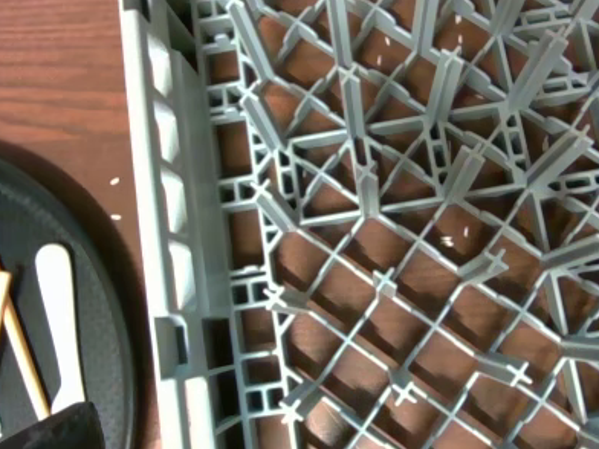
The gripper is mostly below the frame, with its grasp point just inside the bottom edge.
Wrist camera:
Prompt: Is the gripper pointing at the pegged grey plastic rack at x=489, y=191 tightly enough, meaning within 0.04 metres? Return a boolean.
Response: False

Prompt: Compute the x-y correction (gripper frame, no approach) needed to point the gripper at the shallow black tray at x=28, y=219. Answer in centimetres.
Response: 22.5 centimetres left and 4.4 centimetres down

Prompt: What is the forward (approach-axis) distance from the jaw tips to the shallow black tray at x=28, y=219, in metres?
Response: 0.248 metres

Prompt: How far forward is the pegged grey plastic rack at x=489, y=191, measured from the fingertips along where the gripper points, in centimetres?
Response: 23.5 centimetres

